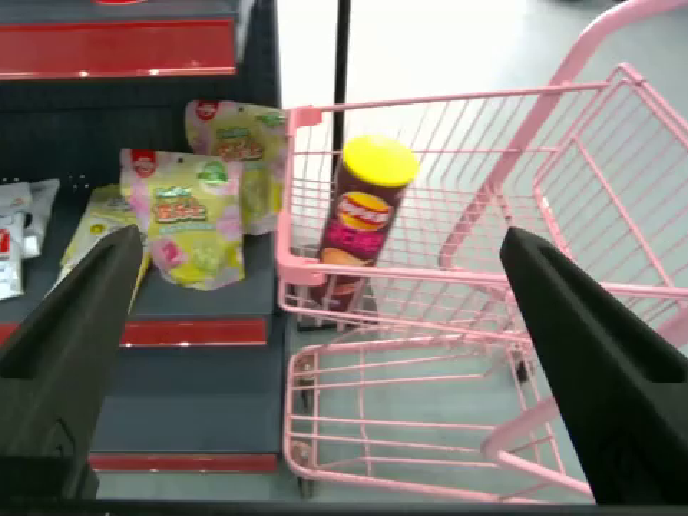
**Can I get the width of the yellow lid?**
About 6.9 centimetres.

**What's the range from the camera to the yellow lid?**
About 43.0 centimetres.

